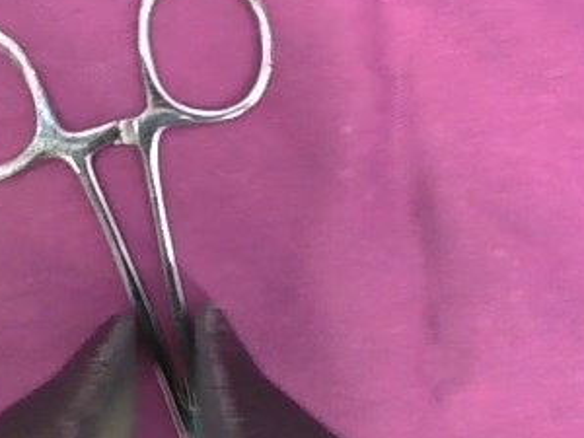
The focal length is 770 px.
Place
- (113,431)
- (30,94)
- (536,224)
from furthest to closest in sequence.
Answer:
(536,224), (30,94), (113,431)

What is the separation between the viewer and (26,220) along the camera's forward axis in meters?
0.138

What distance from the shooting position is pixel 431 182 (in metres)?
0.150

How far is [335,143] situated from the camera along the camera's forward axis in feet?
0.477

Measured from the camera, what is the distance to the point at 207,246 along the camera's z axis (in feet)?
0.478

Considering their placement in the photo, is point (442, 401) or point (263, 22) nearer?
point (263, 22)

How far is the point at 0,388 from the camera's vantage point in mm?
145

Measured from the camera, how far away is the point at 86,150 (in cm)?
13.7

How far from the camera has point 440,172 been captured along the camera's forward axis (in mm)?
150

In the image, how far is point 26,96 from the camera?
13.3cm

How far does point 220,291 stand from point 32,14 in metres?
0.062

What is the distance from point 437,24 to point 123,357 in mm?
81

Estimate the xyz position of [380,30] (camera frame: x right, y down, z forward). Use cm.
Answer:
(1.6, -3.4, 14.2)

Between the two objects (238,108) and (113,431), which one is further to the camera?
(238,108)

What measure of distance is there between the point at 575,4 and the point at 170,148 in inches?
3.08

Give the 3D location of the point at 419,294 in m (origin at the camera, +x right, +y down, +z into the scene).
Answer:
(0.025, 0.015, 0.156)

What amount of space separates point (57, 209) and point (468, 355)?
87 mm

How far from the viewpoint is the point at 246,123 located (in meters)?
0.142

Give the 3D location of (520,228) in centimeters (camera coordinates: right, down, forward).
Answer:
(4.4, 0.2, 15.6)

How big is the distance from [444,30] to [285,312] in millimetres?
60

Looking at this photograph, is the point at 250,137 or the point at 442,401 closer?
the point at 250,137

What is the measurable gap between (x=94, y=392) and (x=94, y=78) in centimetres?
6.1

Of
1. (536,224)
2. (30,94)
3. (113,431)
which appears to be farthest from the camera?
(536,224)
